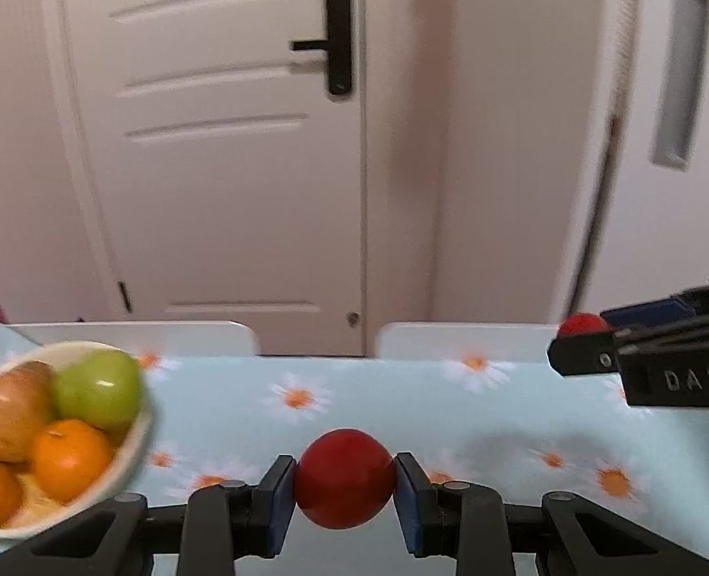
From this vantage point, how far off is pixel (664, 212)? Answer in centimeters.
40.0 centimeters
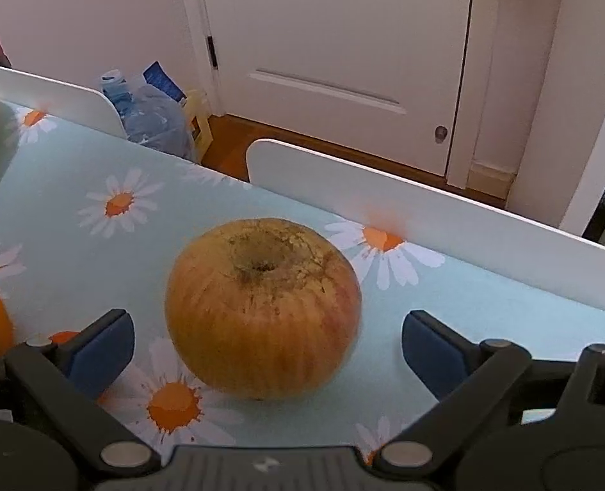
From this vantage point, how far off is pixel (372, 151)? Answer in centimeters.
140.4 centimeters
